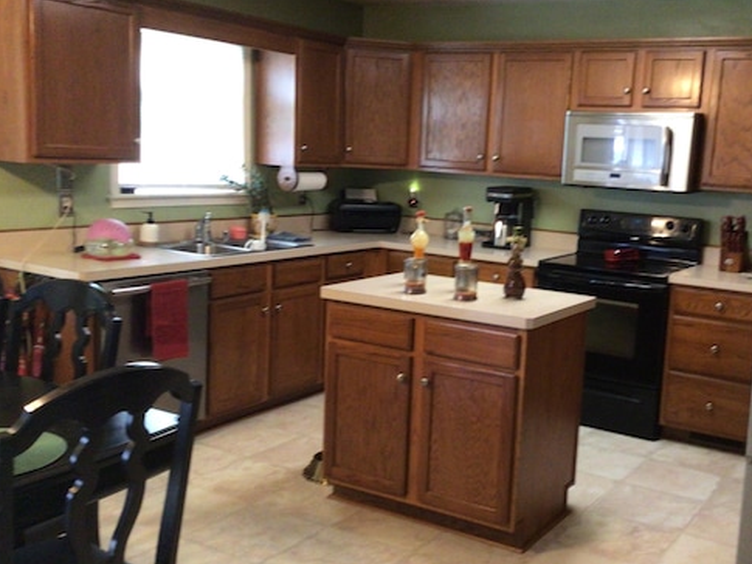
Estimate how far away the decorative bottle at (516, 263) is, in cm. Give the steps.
Edges: (516, 227), (515, 299)
True size: about 28.5 cm
Apparent size = sqrt((516 - 515)^2 + (299 - 227)^2) = 72 px
Focal length: about 820 px
Depth = focal length * true size / apparent size = 820 * 28.5 / 72 = 324.6 cm
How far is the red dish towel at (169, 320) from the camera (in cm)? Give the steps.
Edges: (169, 280), (169, 360)
True size: about 37.2 cm
Apparent size = 360 - 280 = 80 px
Depth = focal length * true size / apparent size = 820 * 37.2 / 80 = 381.3 cm
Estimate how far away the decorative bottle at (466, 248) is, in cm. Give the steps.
Edges: (469, 206), (465, 301)
True size: about 36.6 cm
Apparent size = sqrt((469 - 465)^2 + (301 - 206)^2) = 95 px
Depth = focal length * true size / apparent size = 820 * 36.6 / 95 = 315.9 cm
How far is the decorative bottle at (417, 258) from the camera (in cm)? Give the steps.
Edges: (419, 211), (413, 294)
True size: about 33.2 cm
Apparent size = sqrt((419 - 413)^2 + (294 - 211)^2) = 83 px
Depth = focal length * true size / apparent size = 820 * 33.2 / 83 = 328.0 cm
